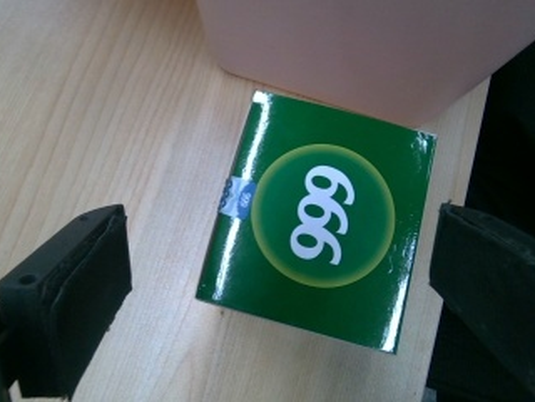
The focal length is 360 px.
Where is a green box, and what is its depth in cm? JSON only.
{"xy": [310, 258], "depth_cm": 13.3}
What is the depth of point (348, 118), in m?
0.143
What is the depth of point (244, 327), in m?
0.203
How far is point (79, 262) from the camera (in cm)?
7.2
